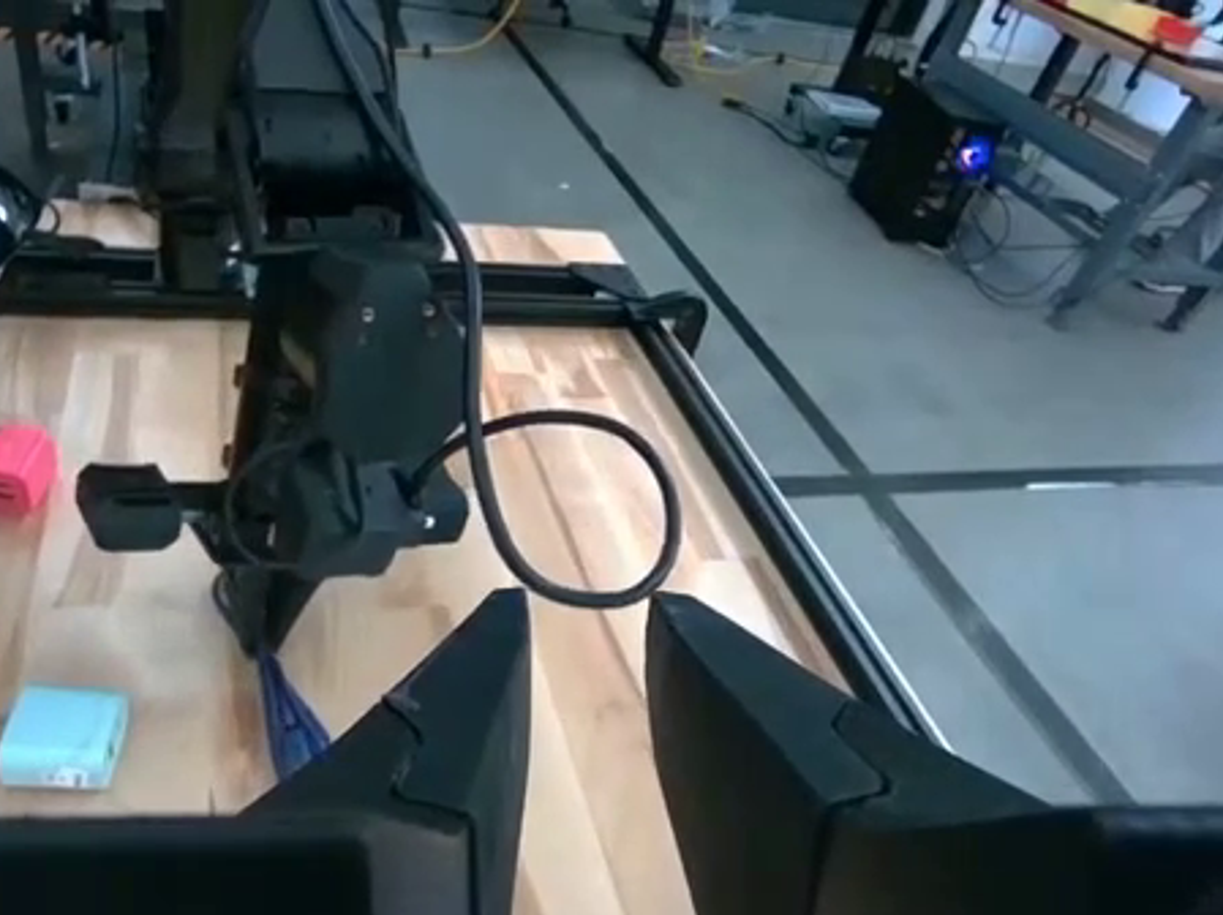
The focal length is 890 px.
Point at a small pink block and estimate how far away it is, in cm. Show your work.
Position in the image: (12, 469)
Endpoints: (12, 423), (12, 516)
Apparent span = 516 - 423 = 93 px
Physical span: about 5.2 cm
Depth = focal length * physical span / apparent span = 890 * 5.2 / 93 = 49.8 cm
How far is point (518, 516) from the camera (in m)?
0.576
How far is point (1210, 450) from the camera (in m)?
2.564
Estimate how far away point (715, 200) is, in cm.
326.9
